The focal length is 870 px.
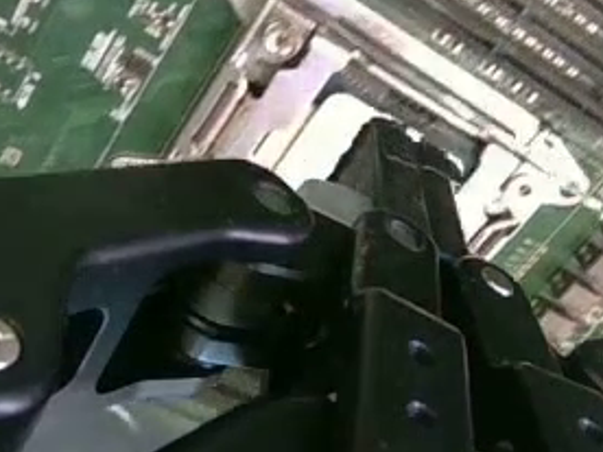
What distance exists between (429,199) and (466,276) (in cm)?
2.1

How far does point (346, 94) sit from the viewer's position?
0.637ft

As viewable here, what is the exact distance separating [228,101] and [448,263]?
8.4cm

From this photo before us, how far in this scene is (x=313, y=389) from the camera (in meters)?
0.10

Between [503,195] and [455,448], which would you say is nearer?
[455,448]

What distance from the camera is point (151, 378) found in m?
0.10

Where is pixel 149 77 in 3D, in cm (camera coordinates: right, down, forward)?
(-3.5, -3.4, 20.0)

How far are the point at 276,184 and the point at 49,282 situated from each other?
0.138 ft

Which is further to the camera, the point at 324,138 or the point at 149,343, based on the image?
the point at 324,138

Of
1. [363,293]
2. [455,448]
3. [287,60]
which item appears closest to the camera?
[455,448]

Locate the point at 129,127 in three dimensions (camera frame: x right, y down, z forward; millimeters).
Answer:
(-40, -23, 207)

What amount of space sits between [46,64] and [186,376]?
0.12m

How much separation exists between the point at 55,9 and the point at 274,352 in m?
0.11

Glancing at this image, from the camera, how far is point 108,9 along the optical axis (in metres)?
0.19

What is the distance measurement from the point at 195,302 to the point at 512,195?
0.12m

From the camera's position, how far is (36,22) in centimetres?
19.3

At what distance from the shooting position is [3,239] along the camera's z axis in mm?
83

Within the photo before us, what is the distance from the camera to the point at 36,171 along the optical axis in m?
0.21

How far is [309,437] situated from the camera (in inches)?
3.26

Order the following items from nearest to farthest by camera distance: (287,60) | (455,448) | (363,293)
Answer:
(455,448) → (363,293) → (287,60)

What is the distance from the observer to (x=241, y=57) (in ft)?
0.63

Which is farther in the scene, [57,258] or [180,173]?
[180,173]

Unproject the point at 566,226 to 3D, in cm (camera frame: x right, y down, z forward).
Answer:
(6.8, 0.0, 22.0)
